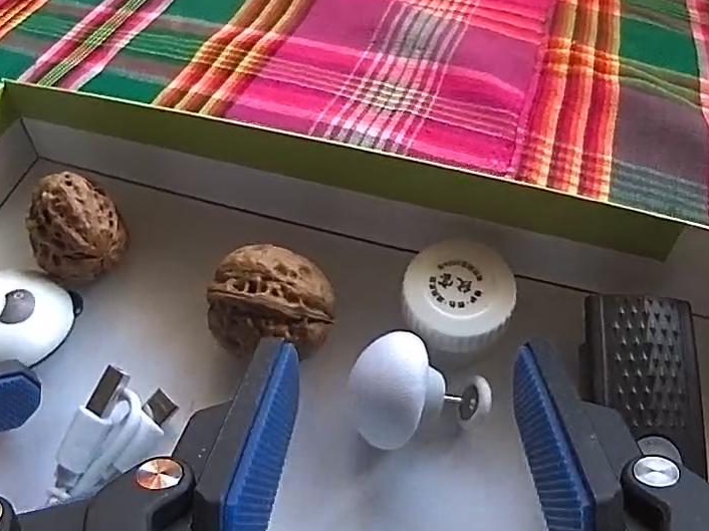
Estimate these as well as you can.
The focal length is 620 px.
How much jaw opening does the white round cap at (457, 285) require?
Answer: ~2.6 cm
